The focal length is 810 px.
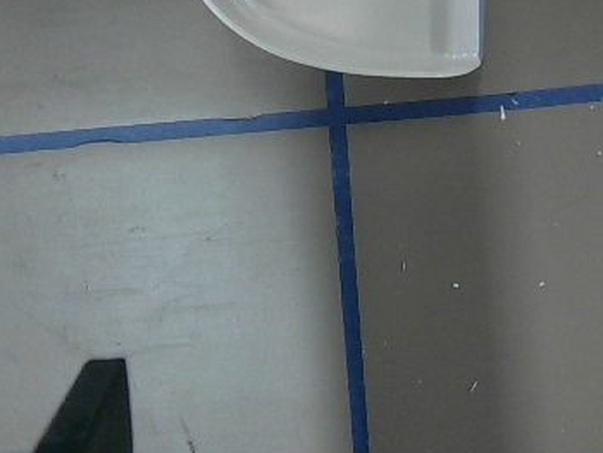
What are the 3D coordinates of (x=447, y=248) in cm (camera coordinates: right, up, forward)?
(8.4, -1.3, 46.5)

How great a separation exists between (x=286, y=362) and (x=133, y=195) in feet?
0.437

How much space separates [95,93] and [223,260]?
0.385ft

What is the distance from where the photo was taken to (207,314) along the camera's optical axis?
474 millimetres

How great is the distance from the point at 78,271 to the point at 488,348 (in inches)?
9.58

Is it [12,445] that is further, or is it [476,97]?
[12,445]

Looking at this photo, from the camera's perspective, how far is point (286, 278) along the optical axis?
46.9 cm

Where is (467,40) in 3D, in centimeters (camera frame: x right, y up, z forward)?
(9.0, 10.1, 42.9)

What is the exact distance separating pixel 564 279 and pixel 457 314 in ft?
0.213

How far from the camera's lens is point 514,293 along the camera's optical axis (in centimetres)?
47.3

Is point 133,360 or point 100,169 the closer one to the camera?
point 100,169

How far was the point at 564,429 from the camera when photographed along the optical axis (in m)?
0.497

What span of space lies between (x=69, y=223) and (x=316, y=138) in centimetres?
14.7

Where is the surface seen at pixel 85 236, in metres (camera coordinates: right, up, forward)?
(-0.123, -0.006, 0.461)

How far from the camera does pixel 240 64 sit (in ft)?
1.426

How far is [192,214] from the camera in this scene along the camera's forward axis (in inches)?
18.02

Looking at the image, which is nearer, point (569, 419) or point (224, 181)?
point (224, 181)

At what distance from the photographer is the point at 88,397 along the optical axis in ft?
0.415

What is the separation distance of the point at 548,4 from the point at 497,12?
1.11 inches

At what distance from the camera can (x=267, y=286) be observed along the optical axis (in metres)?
0.470

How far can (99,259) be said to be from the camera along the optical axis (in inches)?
18.28
